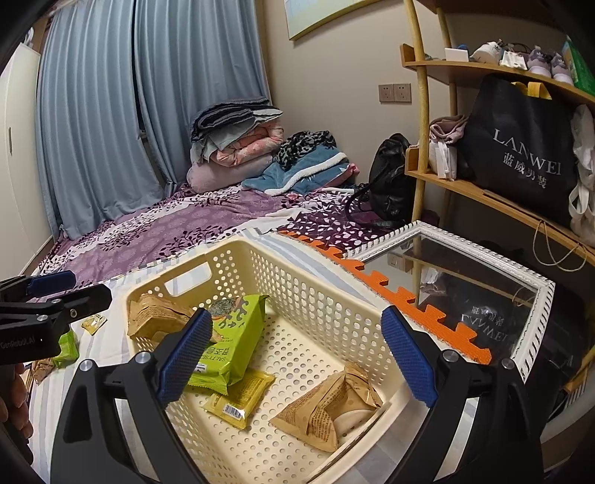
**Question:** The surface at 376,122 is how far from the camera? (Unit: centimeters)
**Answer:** 90.7 centimeters, roughly.

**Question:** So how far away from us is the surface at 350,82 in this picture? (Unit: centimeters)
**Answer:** 91.9 centimeters or so.

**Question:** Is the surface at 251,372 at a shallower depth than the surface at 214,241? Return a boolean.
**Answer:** True

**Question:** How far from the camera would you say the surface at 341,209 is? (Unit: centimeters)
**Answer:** The surface at 341,209 sits about 90.6 centimeters away.

